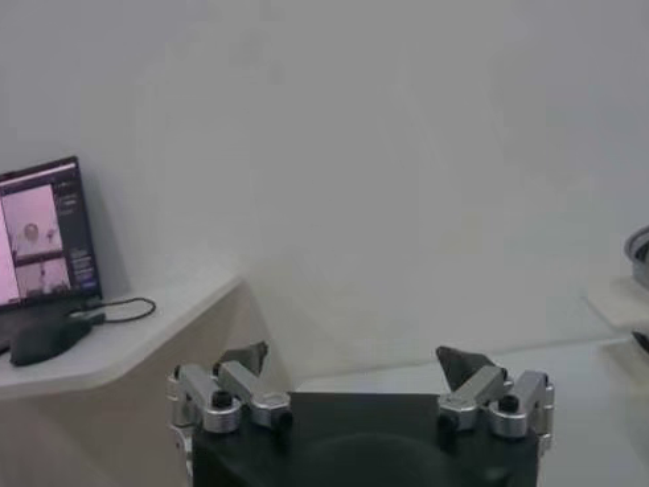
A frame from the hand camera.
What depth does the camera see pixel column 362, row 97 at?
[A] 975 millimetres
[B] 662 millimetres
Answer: [B] 662 millimetres
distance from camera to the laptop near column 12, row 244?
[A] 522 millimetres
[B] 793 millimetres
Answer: [B] 793 millimetres
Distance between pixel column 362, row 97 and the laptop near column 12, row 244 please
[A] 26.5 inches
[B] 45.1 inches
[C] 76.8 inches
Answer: [A] 26.5 inches
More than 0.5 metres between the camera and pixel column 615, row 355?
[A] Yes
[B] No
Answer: [B] No
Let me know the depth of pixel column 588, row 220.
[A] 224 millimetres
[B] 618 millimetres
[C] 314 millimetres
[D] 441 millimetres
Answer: [B] 618 millimetres
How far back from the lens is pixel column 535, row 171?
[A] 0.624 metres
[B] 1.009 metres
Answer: [A] 0.624 metres
